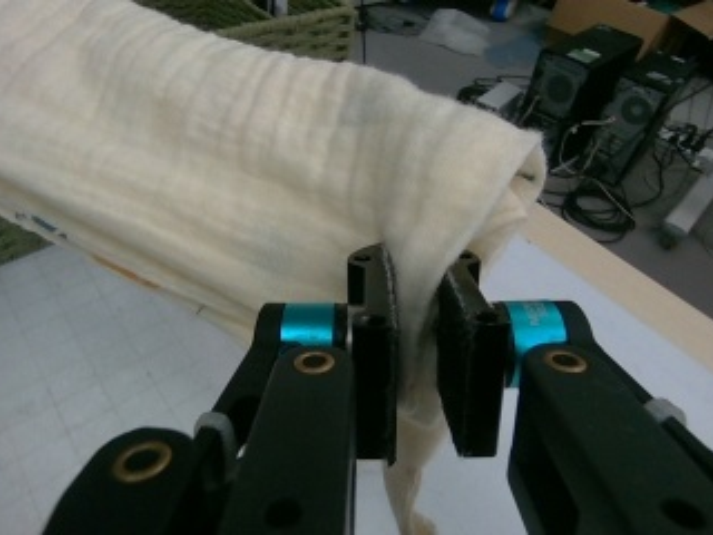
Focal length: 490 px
Compute the depth of point x=506, y=150 in camera coordinates. Answer: 0.107 meters
Could you check if point x=90, y=297 is closer to the camera than 0.7 meters? Answer: Yep
Checking: how far is point x=711, y=397 from my camera right now? Answer: 0.304 meters
Order point x=43, y=94 and point x=687, y=172 by distance to the camera: which is closest? Answer: Point x=43, y=94
From where this photo was taken, how far away is point x=674, y=157? Answer: 1.758 meters
How much is the distance from point x=506, y=150 to point x=90, y=297? Answer: 0.295 meters
Looking at this photo, what's the depth of point x=112, y=170? Answer: 0.144 meters
